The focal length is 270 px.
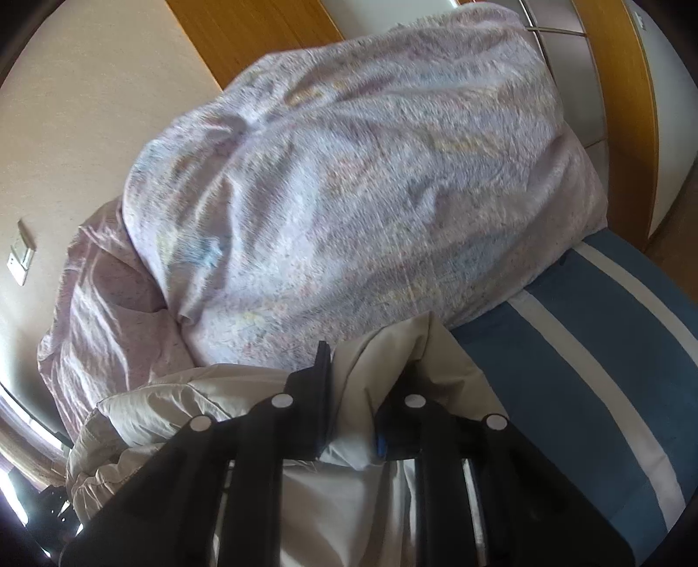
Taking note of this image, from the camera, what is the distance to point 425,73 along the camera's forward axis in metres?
0.173

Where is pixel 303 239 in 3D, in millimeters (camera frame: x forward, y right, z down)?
(212, -36, -37)

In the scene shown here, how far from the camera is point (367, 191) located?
0.191m

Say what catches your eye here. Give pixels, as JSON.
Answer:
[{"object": "wall switch", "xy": [20, 257]}, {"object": "bedcover", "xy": [589, 349]}]

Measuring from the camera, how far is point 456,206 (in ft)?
0.638

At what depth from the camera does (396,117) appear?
17.4 centimetres

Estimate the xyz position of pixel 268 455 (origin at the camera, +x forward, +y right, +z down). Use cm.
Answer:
(5.4, -1.9, 4.2)

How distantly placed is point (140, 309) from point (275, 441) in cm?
32.4

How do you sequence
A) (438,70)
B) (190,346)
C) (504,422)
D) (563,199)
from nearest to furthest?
(504,422) < (438,70) < (563,199) < (190,346)

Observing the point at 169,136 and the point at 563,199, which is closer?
the point at 169,136

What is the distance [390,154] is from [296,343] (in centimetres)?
18.4

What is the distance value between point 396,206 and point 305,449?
0.566ft

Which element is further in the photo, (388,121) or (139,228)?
(139,228)

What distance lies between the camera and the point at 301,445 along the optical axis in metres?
0.067

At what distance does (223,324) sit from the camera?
25.7 centimetres

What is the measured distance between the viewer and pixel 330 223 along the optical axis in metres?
0.202

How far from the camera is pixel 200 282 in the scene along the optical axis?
10.16 inches

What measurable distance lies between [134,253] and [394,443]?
346 mm
